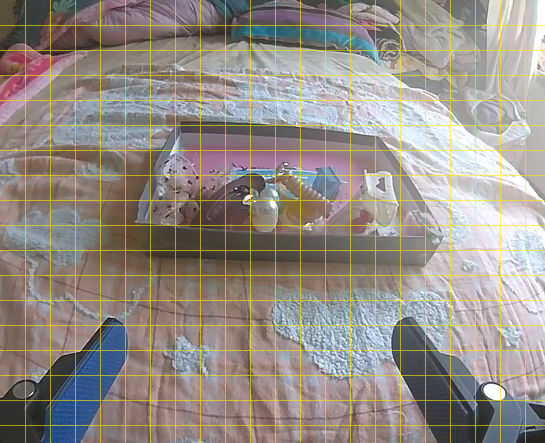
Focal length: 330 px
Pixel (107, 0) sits 949 millimetres from the camera.
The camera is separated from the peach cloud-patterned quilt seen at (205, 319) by 252 millimetres.
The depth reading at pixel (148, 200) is 311 millimetres.
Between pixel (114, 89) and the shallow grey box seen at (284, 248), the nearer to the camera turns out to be the shallow grey box seen at (284, 248).
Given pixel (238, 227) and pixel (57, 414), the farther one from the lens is pixel (238, 227).
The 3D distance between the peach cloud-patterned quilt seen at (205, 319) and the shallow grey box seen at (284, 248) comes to 95 millimetres.
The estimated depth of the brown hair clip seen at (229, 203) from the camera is 328 millimetres.
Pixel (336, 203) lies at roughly 385 millimetres from the camera.
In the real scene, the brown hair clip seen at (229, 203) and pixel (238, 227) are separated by 27 millimetres, point to point.
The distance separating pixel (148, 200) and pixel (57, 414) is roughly 273 millimetres.
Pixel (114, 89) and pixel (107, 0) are 725 millimetres apart.
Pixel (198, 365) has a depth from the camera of 224 millimetres.
